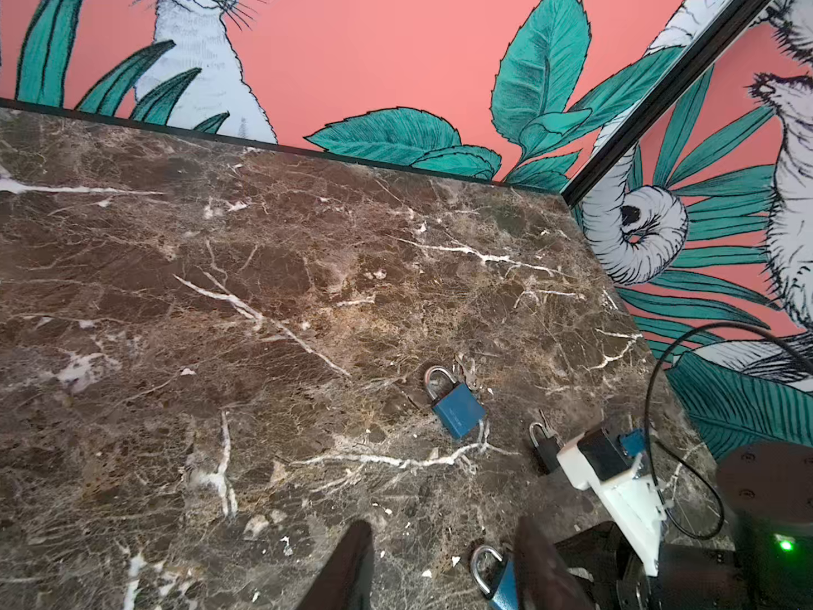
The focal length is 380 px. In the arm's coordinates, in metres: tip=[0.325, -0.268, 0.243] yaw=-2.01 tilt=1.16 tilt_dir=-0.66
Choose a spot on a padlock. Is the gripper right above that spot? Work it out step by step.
Padlock: pixel (458, 407)
Where the gripper would land: (280, 591)
Gap right in the picture ~ 0.133 m
Gap up in the picture ~ 0.144 m
Picture right, in the arm's axes = (cos(yaw), sin(yaw)) = (cos(-2.01), sin(-2.01)) = (-0.425, -0.905)
Picture up, in the arm's axes = (-sin(yaw), cos(yaw)) = (0.905, -0.425)
Move = gap right * picture right + gap up * picture up = 0.133 * (-0.425, -0.905) + 0.144 * (0.905, -0.425) = (0.074, -0.182) m
New position = tip + move = (0.325, -0.268) + (0.074, -0.182) = (0.399, -0.450) m
Length of the move = sqrt(0.074**2 + (-0.182)**2) = 0.196 m
Lined up (within 0.02 m)? 0.196 >= 0.02, so no
